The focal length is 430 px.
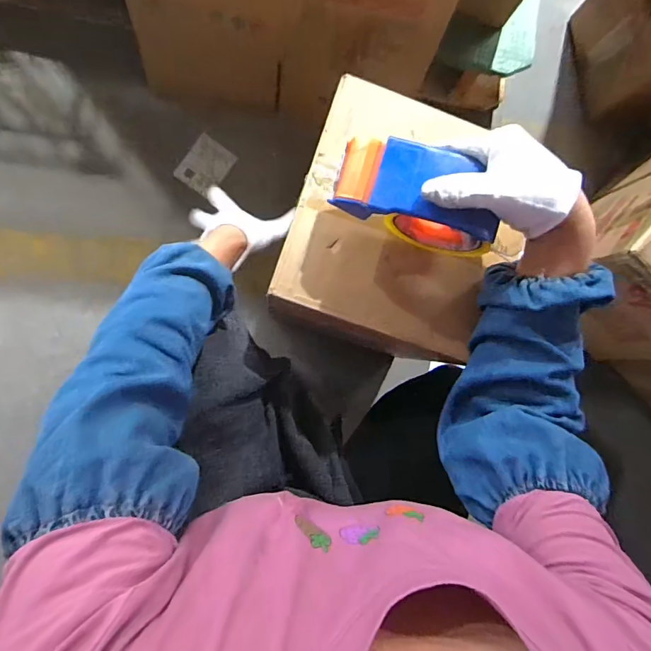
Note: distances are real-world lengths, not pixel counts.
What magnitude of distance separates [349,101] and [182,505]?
15.57 inches

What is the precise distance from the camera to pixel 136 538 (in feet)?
0.77

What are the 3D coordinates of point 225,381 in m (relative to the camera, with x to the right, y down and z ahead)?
(-0.109, 0.061, 0.472)

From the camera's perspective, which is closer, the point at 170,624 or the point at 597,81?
the point at 170,624

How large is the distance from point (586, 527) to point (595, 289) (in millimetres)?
179

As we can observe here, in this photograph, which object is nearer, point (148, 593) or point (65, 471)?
point (148, 593)

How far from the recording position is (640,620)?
0.24m

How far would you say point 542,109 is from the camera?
914 millimetres

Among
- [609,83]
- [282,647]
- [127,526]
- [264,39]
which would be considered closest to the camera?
[282,647]

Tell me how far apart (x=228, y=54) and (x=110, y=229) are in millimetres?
374

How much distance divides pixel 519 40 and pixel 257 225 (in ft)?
2.06

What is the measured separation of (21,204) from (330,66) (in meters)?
0.60

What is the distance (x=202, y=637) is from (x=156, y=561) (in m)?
0.05

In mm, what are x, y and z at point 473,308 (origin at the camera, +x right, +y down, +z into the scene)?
(152, -18, 448)

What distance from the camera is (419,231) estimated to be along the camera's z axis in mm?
424

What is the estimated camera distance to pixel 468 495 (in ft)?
1.28

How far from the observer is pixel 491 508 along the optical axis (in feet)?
1.21

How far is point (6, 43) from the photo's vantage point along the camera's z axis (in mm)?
785

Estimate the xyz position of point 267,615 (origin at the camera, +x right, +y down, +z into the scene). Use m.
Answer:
(-0.029, 0.146, 0.218)

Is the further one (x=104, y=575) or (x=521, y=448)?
(x=521, y=448)

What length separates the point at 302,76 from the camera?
743 mm

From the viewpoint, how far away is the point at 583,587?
0.26 meters

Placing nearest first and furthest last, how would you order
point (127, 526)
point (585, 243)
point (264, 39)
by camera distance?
point (127, 526)
point (585, 243)
point (264, 39)
